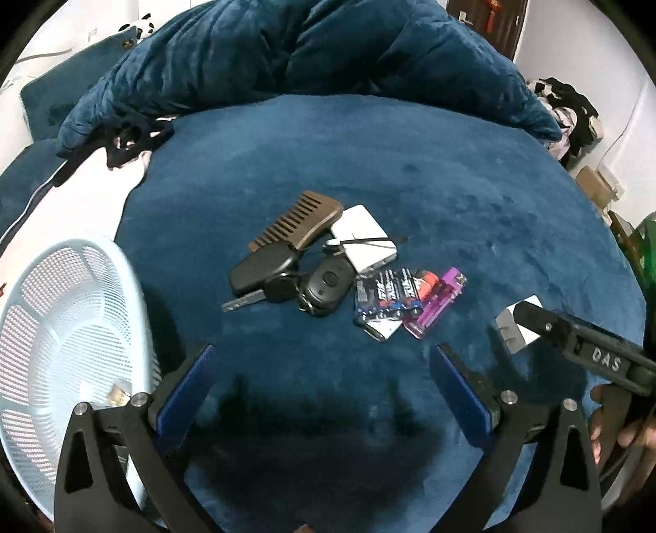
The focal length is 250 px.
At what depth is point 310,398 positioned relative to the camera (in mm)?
158

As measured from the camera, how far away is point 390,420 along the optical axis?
0.149 m

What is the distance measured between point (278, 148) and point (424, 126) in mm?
304

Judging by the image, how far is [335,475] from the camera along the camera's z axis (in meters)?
0.126

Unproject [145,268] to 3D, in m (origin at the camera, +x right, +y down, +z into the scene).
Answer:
(-0.186, -0.005, 0.210)

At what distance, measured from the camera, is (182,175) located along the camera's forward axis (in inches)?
12.02

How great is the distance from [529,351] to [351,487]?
0.192m

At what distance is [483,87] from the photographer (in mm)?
422

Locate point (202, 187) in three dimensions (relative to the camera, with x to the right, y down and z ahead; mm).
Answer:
(-160, -112, 285)

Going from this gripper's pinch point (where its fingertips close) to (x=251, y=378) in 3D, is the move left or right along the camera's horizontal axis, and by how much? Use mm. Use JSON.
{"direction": "left", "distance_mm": 54}

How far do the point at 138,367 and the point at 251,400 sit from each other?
8.3cm

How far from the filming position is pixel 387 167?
317 millimetres

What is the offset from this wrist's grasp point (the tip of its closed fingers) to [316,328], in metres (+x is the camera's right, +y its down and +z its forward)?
(-0.007, 0.006, 0.058)

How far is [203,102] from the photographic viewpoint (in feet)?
1.472

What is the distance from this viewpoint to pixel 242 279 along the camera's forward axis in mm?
200

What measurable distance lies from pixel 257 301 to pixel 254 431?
10.2cm

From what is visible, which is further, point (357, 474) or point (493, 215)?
point (493, 215)

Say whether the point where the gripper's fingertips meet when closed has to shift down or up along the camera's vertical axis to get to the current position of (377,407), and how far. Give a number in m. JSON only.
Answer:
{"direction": "down", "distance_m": 0.057}

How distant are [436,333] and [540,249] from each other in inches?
8.51

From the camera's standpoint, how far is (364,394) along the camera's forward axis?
0.524 ft

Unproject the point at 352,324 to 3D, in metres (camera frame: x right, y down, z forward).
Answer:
(0.020, 0.039, 0.191)

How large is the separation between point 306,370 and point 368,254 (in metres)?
0.109

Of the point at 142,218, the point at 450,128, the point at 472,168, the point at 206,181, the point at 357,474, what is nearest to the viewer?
the point at 357,474

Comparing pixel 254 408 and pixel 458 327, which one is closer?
pixel 254 408

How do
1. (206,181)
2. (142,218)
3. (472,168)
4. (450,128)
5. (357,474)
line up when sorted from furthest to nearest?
(450,128)
(472,168)
(206,181)
(142,218)
(357,474)

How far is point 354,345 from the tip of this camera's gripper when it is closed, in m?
0.057

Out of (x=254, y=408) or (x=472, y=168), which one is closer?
(x=254, y=408)
